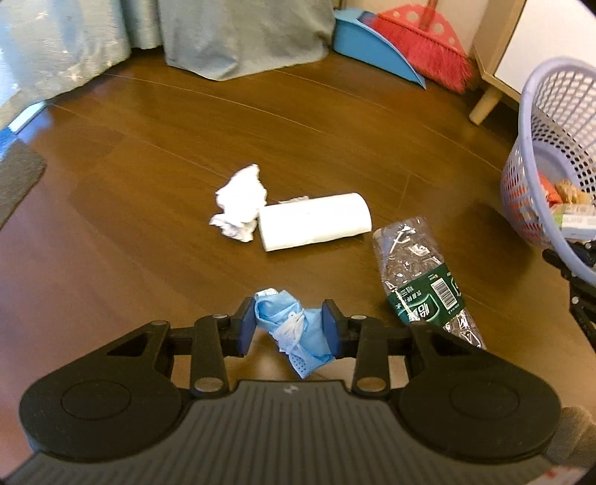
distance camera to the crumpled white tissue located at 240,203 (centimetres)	26
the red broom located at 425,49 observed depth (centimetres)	47
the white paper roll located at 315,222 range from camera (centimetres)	27
